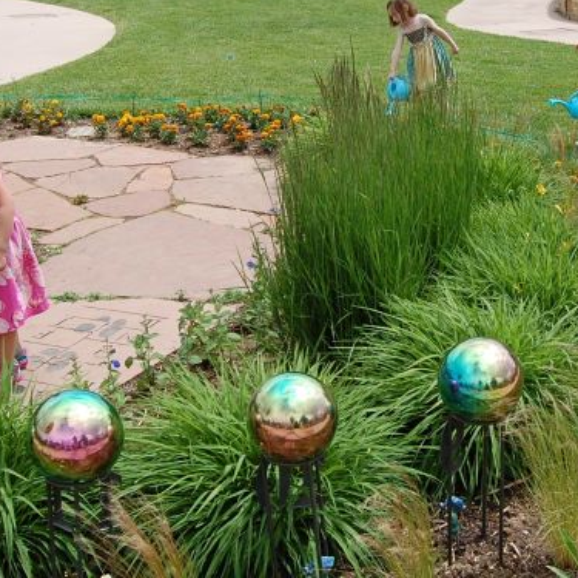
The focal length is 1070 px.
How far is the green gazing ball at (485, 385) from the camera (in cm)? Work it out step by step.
Endpoints: (479, 337), (479, 423)
True size ≈ 20.2 cm
Size in pixels = 423 - 337 = 86 px
Distance from the camera = focal length · true size / size in pixels = 1070 · 20.2 / 86 = 251.3 cm
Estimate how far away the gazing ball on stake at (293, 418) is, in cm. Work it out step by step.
Endpoints: (293, 372), (293, 463)
True size ≈ 19.9 cm
Size in pixels = 463 - 372 = 91 px
Distance from the camera = focal length · true size / size in pixels = 1070 · 19.9 / 91 = 234.0 cm
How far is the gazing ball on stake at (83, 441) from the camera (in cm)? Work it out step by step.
Endpoints: (77, 389), (77, 483)
True size ≈ 20.5 cm
Size in pixels = 483 - 389 = 94 px
Distance from the camera = focal length · true size / size in pixels = 1070 · 20.5 / 94 = 233.4 cm
